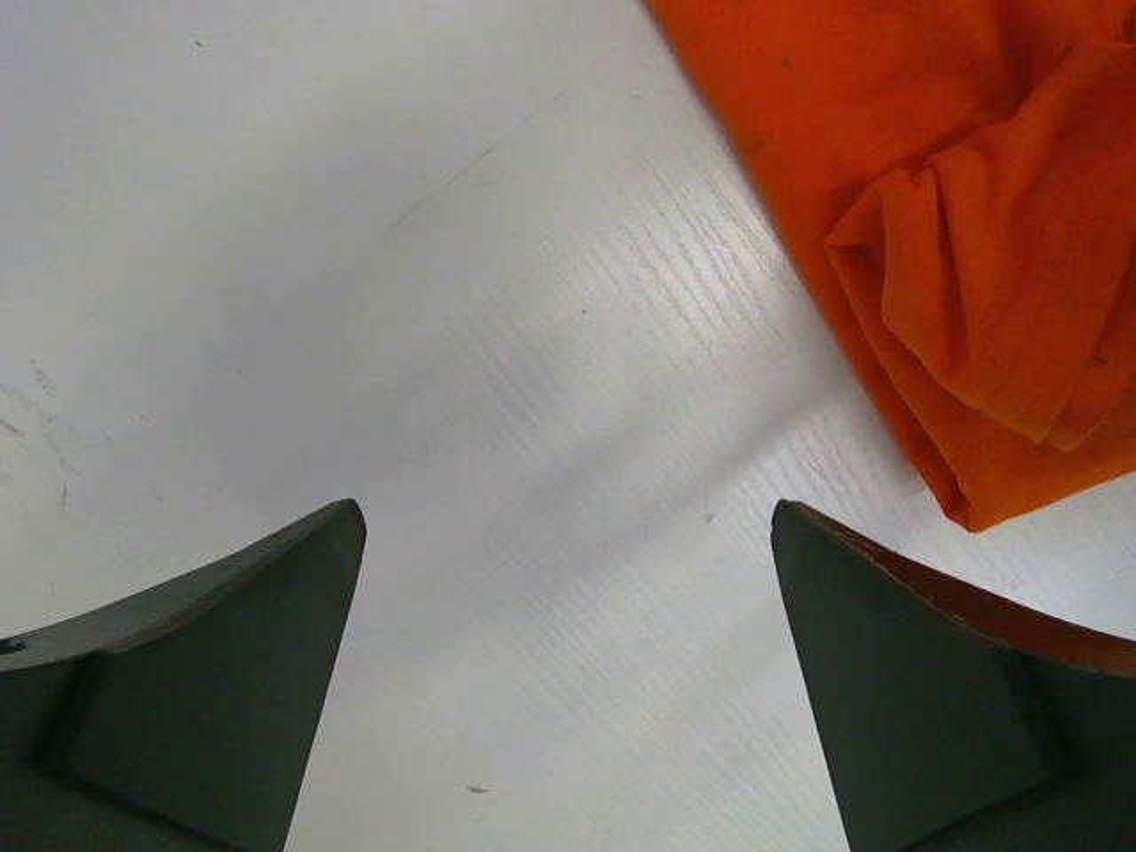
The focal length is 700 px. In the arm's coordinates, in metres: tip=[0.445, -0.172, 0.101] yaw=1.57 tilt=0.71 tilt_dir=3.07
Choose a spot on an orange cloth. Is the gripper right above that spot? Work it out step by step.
Orange cloth: at (936, 149)
Where the gripper would land: (550, 444)
Gap right in the image ≈ 0.115 m
Gap up in the image ≈ 0.092 m
Image right, in the arm's axes = (cos(yaw), sin(yaw)) = (cos(1.57), sin(1.57)) = (0.001, 1.000)
Image up, in the arm's axes = (-sin(yaw), cos(yaw)) = (-1.000, 0.001)
Move = gap right * image right + gap up * image up = 0.115 * (0.001, 1.000) + 0.092 * (-1.000, 0.001) = (-0.092, 0.115) m
New position = tip + move = (0.445, -0.172) + (-0.092, 0.115) = (0.353, -0.057) m
Length of the move = sqrt((-0.092)^2 + 0.115^2) = 0.147 m
Lined up (within 0.02 m)? 0.147 >= 0.02, so no
